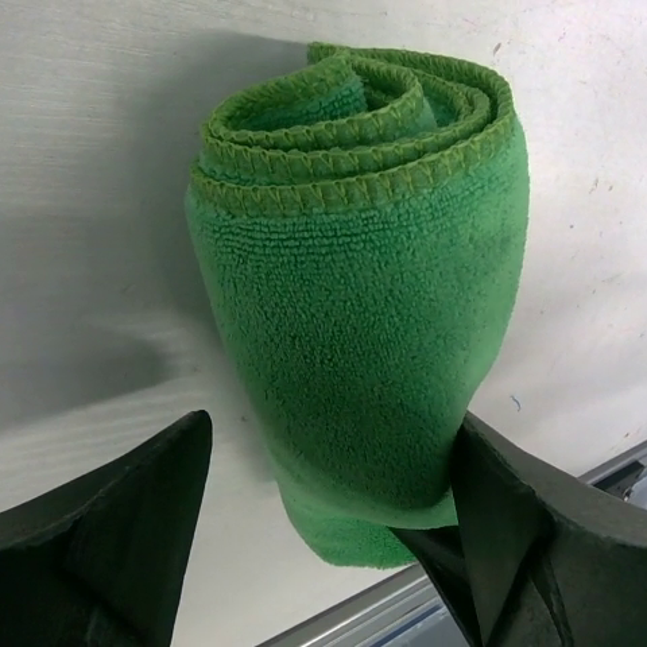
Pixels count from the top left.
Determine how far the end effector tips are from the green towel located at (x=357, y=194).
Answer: The green towel is 82 mm away.
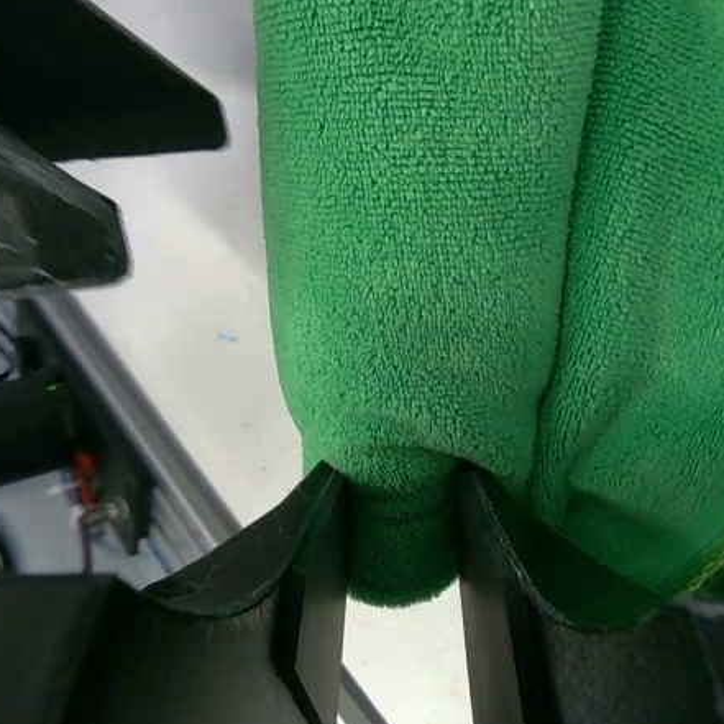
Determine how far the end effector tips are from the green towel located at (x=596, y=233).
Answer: The green towel is 66 mm away.
